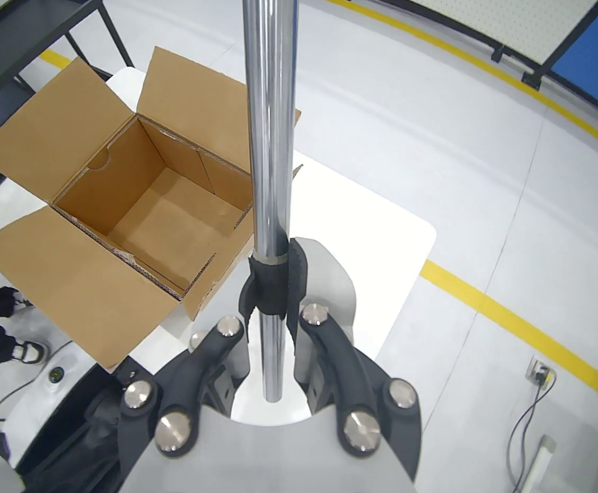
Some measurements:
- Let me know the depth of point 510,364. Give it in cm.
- 110.8 cm.
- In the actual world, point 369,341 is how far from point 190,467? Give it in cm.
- 50.8 cm.
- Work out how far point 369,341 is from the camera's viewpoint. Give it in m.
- 0.508 m.
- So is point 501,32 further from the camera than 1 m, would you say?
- Yes.
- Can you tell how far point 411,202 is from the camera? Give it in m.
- 1.341 m.
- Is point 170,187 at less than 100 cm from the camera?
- Yes.
